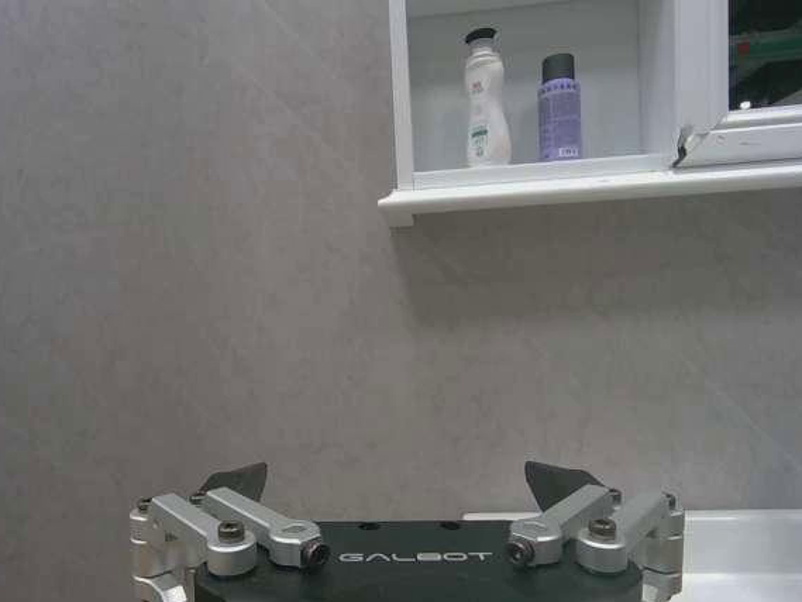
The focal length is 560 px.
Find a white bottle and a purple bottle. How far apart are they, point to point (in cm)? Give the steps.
White bottle: pixel (481, 119), depth ≈ 58.0 cm
Purple bottle: pixel (558, 107), depth ≈ 58.8 cm
Difference across the image ≈ 8.6 cm
Depth difference = 58.8 - 58.0 = 0.8 cm
Total distance = sqrt(difference across the image^2 + depth difference^2) = sqrt(8.6^2 + 0.8^2) = 8.6 cm
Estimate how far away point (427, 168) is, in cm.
67.5
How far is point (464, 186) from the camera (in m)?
0.571
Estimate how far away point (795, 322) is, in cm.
63.4
